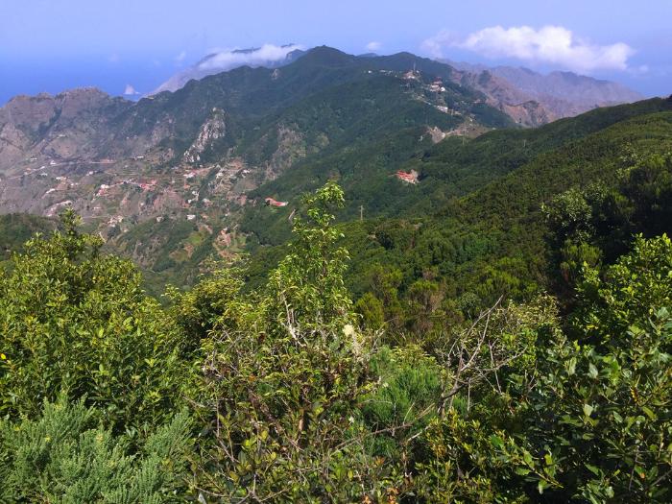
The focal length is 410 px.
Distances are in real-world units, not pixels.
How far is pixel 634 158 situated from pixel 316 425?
6305cm

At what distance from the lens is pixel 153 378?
702 cm

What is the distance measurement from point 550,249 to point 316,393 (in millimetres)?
38471

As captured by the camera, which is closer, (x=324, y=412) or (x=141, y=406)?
(x=324, y=412)

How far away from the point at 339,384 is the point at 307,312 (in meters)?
3.23

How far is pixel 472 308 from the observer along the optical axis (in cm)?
2812

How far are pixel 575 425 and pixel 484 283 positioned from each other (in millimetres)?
34116

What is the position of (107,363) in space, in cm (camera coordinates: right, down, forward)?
(-376, 183, 670)

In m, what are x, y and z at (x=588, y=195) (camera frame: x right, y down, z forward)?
(22.85, -5.14, 37.03)

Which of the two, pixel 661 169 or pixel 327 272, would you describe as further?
pixel 661 169

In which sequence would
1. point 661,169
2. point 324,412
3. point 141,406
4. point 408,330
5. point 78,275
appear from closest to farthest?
point 324,412 → point 141,406 → point 78,275 → point 408,330 → point 661,169

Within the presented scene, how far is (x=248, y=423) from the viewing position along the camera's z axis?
5.25 m

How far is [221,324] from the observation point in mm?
11406

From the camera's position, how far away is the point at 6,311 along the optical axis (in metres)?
8.44

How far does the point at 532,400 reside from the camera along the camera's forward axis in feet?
17.0

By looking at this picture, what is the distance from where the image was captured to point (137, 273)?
16000mm

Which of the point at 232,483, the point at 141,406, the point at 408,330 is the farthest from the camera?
the point at 408,330

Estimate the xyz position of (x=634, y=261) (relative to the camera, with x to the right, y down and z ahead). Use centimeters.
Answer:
(660, 21, 905)

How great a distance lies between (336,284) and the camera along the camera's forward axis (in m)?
9.54

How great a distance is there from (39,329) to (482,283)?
35.1 m

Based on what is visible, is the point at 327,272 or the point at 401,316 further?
the point at 401,316

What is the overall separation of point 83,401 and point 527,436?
6213 mm

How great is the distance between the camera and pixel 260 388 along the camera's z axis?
6.56 m
